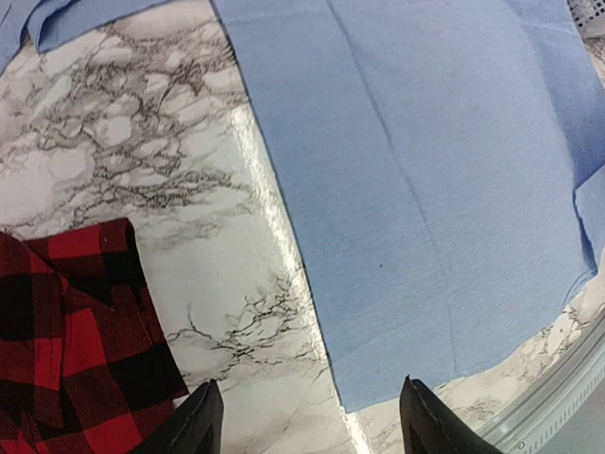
**Question:** Depth-wise, the point at [172, 109] or the point at [509, 441]: which comes first? Format: JSON
**Answer:** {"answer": "point at [172, 109]"}

**Question:** Range to the point at [161, 356] in centimeters? Format: JSON
**Answer:** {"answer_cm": 18.4}

**Question:** Which one is closer up, the point at [414, 243] or the point at [96, 155]? Format: JSON
**Answer:** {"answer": "point at [96, 155]"}

